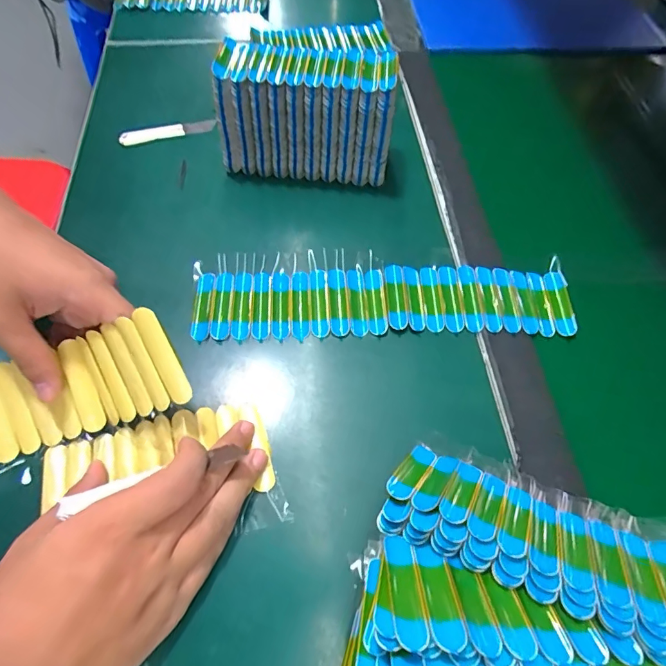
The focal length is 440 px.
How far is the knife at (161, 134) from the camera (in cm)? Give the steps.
Edges: (118, 140), (216, 125)
True size parallel to the image plane ≈ 10.1 cm
Size in pixels = √((216 - 118)² + (140 - 125)²) = 99 px
Depth = focal length · true size / size in pixels = 440 · 10.1 / 99 = 44.9 cm
